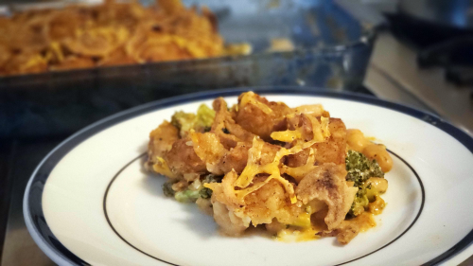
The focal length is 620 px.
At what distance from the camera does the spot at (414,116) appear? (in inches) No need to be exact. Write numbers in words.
sixteen inches

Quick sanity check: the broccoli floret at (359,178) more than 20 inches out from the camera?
no

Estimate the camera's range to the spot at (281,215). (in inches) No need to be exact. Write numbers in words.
thirteen inches

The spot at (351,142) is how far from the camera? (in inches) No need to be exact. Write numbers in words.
fifteen inches

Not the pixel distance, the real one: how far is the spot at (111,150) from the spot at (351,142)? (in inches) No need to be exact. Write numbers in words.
six inches

